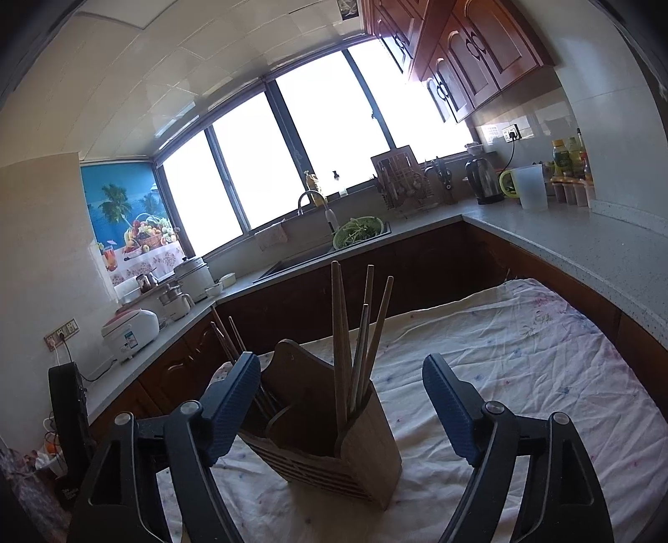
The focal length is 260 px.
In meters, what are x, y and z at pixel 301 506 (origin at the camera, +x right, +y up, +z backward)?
(-0.044, -0.256, -0.217)

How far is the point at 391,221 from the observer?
1456mm

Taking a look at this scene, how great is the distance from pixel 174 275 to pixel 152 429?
84.32 inches

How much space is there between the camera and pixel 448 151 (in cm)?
153.5

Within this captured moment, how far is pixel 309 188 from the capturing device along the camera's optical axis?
1.656 m

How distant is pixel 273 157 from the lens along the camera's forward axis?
1.786 metres

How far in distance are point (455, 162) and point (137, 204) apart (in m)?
2.448

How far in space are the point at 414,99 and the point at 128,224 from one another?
2390 millimetres

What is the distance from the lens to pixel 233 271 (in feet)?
6.401

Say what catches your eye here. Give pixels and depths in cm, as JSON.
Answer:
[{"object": "holder", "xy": [359, 459], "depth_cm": 16.4}, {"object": "rice cooker", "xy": [130, 334], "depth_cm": 95.0}, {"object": "wooden chopsticks", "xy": [362, 342], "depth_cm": 17.7}]

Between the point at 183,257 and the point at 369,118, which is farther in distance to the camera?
the point at 183,257

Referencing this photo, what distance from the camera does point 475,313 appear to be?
42.8 cm

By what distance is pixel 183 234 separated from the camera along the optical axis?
206.6 centimetres

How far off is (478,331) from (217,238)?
7.221 feet

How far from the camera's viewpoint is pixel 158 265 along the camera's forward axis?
1.738m

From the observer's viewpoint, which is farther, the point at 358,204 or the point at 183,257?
the point at 183,257

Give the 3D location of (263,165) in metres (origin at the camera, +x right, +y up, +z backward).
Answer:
(-0.605, 0.965, -1.821)
